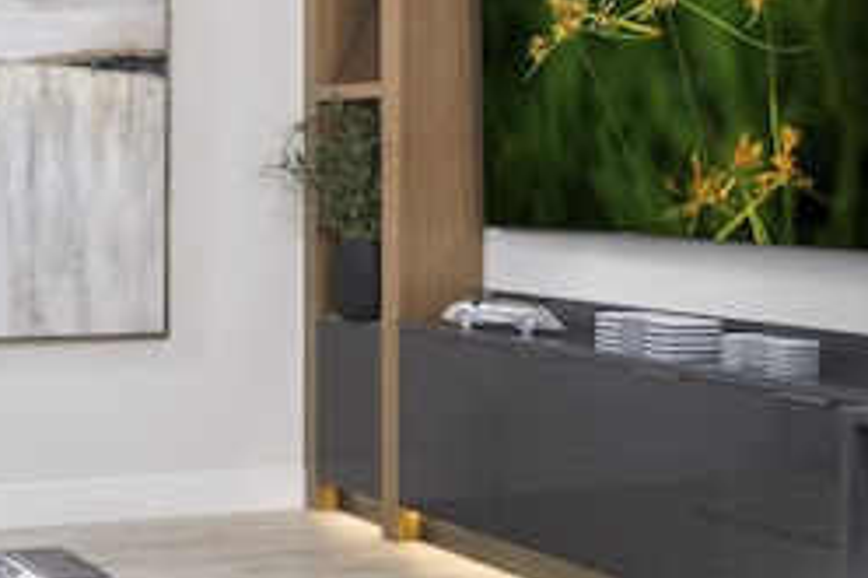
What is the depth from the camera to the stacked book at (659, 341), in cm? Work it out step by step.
Opposite edges: (593, 332), (721, 342)
Physical span across the line of sight ~ 33.3 cm
Apparent span = sqrt((721 - 593)**2 + (342 - 332)**2) = 128 px
Focal length ~ 1980 px
Depth = focal length * physical span / apparent span = 1980 * 33.3 / 128 = 515.1 cm
